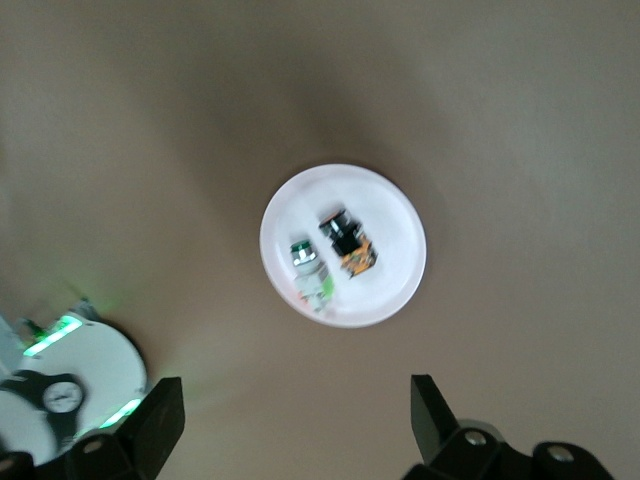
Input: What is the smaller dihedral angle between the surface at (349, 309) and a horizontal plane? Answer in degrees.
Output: 12
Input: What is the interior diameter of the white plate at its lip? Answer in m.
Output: 0.173
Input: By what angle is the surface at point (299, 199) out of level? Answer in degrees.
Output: 14
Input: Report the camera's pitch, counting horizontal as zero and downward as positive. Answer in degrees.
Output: 65
